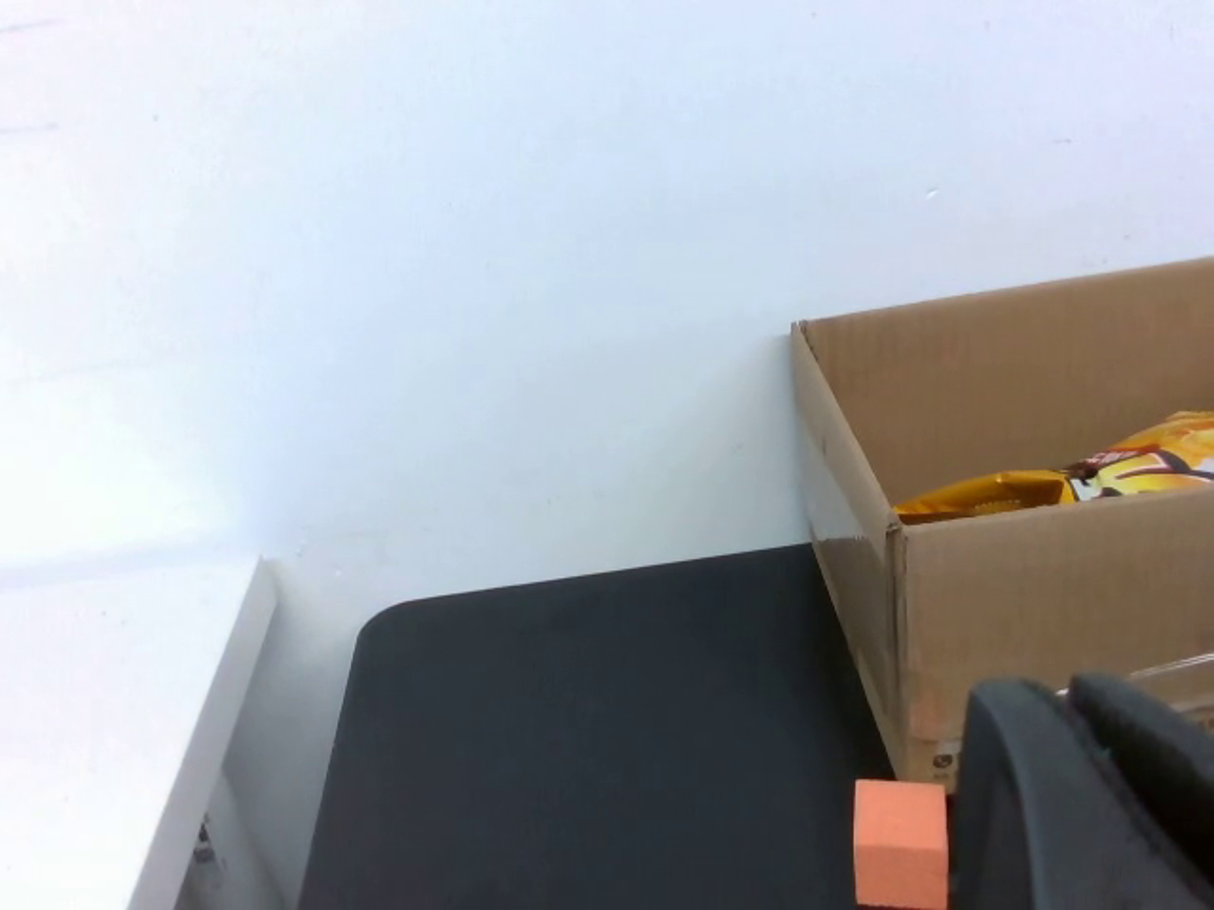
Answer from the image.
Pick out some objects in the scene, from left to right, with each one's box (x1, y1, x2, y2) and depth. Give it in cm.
1. brown cardboard box: [793, 258, 1214, 785]; 66.7 cm
2. orange block: [854, 779, 948, 910]; 47.2 cm
3. yellow snack bag: [895, 411, 1214, 523]; 57.6 cm

